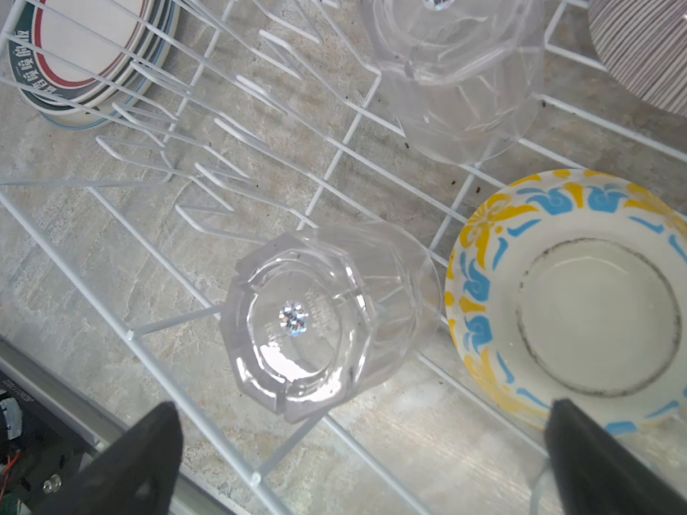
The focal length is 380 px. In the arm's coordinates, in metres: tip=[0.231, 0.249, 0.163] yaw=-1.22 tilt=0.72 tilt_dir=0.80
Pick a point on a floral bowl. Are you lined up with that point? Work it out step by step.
Floral bowl: at (583, 302)
Going straight down, the gripper lands at: (447, 335)
Offset right in the image ≈ 0.063 m
Offset up in the image ≈ 0.025 m
Image right, in the arm's axes = (cos(yaw), sin(yaw)) = (cos(-1.22), sin(-1.22)) = (0.344, -0.939)
Image up, in the arm's axes = (-sin(yaw), cos(yaw)) = (0.939, 0.344)
Move = offset right × image right + offset up × image up = 0.063 × (0.344, -0.939) + 0.025 × (0.939, 0.344) = (0.045, -0.051) m
Target = tip + move = (0.231, 0.249) + (0.045, -0.051) = (0.276, 0.198) m
Distance to move = √(0.045² + (-0.051)²) = 0.068 m
Lined up (within 0.02 m)? 0.068 ≥ 0.02, so no
